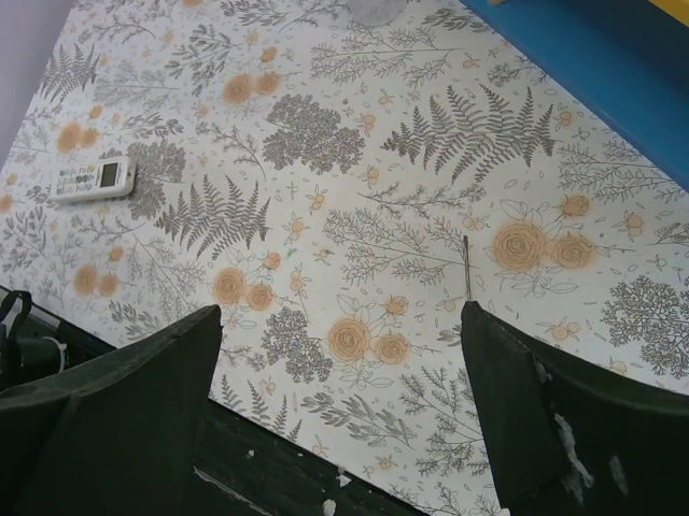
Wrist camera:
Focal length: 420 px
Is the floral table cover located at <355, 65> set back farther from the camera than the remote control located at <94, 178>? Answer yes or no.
no

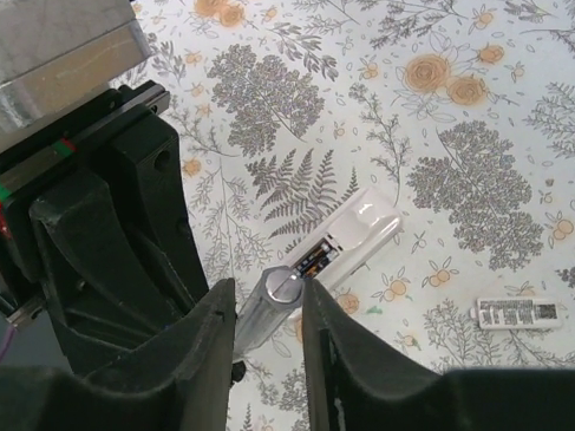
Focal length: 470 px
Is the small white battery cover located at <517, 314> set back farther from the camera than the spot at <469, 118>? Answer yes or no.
no

